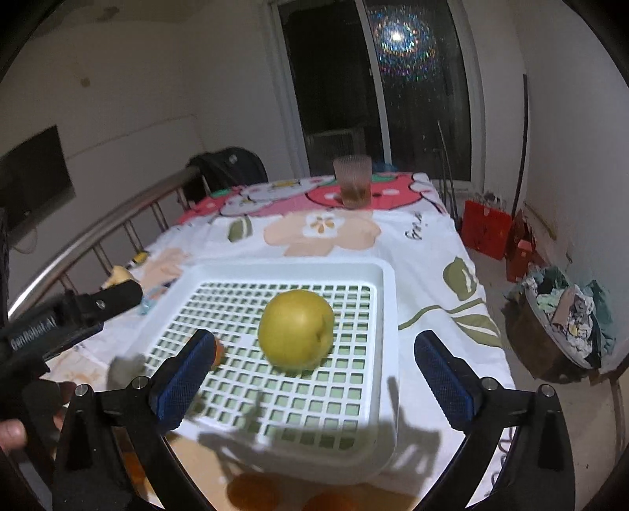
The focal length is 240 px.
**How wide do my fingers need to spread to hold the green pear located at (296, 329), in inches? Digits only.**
2.6

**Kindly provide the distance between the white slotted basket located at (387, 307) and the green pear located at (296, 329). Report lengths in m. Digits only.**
0.099

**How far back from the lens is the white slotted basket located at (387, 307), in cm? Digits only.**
23.0

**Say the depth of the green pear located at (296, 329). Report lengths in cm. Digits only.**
18.5

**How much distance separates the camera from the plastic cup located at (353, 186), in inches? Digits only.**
20.1

